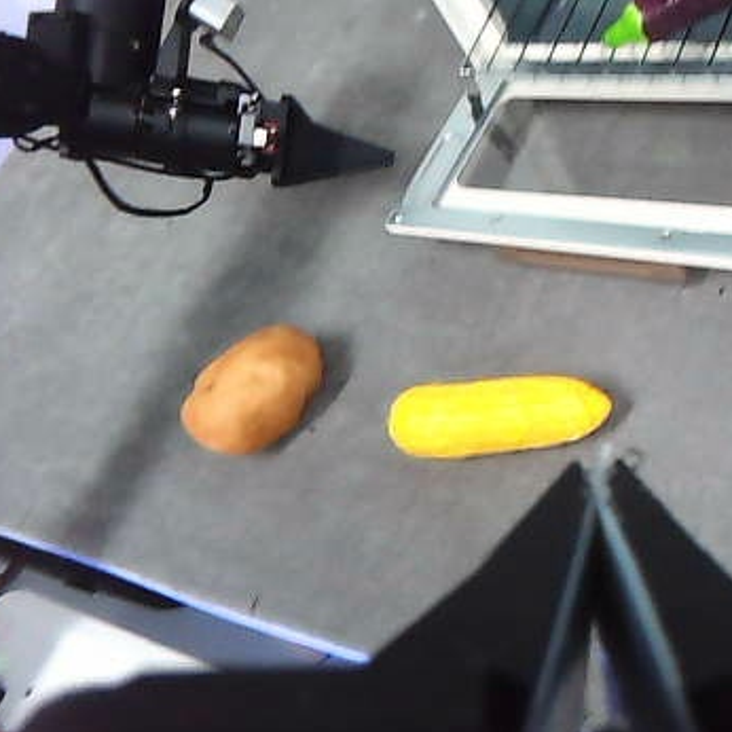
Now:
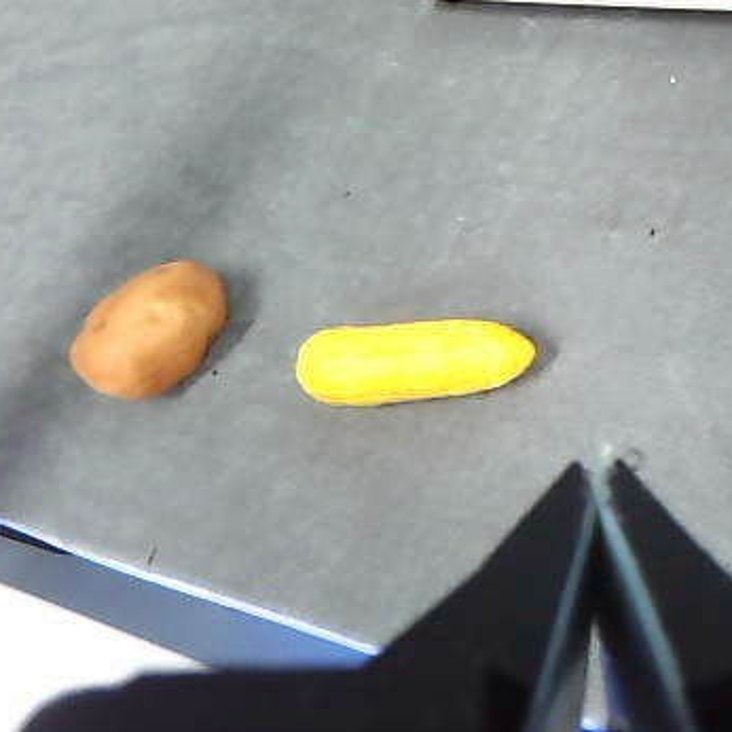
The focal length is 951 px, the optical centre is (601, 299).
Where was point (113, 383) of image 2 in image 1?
[219, 440]
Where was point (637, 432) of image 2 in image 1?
[711, 481]
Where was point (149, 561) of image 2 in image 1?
[252, 608]
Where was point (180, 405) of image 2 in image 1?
[281, 459]
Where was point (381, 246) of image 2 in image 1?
[465, 308]
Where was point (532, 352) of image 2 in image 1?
[608, 406]
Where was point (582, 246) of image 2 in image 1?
[655, 305]
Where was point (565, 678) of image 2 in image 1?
on the gripper
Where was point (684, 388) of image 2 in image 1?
out of view
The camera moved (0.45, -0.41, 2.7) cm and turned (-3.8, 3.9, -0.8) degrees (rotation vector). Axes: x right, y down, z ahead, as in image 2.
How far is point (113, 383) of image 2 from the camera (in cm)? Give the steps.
In image 1: (219, 440)
Lens distortion: small
Corrected for the turn = (219, 440) rotated by (3.8, -3.9, 0.8) degrees = (143, 373)
Shift in x = 143 - 113 = 30 px
Pixels from centre = 143 - 601 = -458 px
Depth = (focal length × move right - pixels from centre × move ahead) / shift = (951 × 0.45 - (-458) × 2.7) / 30 = (427.95 - (-1236.6)) / 30 = 1664.55 / 30 = 55.5 cm
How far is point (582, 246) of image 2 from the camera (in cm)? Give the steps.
In image 1: (655, 305)
Lens distortion: small
Corrected for the turn = (655, 305) rotated by (3.8, -3.9, 0.8) degrees = (591, 242)
Shift in x = 591 - 582 = 9 px, too small to triangulate
Depth ≈ 55.5 cm
